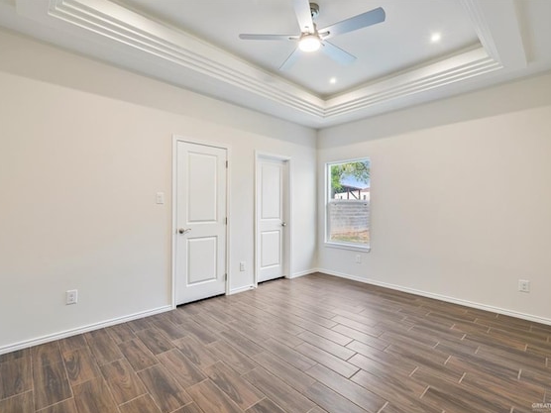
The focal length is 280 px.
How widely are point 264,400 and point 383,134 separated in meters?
3.85

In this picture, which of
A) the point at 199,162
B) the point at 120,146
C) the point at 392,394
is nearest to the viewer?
the point at 392,394

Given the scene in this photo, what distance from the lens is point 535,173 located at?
303cm

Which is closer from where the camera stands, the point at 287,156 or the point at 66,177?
the point at 66,177

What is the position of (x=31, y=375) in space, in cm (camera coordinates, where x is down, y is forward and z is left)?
(124, 201, 180)

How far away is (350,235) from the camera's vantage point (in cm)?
478

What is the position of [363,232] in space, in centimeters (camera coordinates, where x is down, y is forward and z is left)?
(42, 459, -144)

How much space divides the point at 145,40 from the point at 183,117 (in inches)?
38.8

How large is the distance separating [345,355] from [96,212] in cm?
270

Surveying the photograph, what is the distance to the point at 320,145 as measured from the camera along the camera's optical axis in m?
5.18

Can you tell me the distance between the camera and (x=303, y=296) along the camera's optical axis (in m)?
3.79

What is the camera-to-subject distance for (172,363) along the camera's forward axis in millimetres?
2175

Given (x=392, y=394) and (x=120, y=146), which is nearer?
(x=392, y=394)

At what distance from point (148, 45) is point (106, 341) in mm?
2772

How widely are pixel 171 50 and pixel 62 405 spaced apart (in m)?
2.98

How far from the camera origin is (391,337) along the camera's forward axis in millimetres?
2630

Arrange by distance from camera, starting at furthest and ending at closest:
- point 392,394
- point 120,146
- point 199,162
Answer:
point 199,162 → point 120,146 → point 392,394

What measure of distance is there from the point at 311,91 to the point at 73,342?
4164 millimetres

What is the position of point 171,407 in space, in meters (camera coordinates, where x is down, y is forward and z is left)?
(1.25, 1.71, 0.64)

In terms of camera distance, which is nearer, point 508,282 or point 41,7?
point 41,7

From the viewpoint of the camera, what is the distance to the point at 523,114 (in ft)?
10.2

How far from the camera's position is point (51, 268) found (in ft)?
8.27

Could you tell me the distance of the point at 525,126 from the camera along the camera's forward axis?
310 centimetres
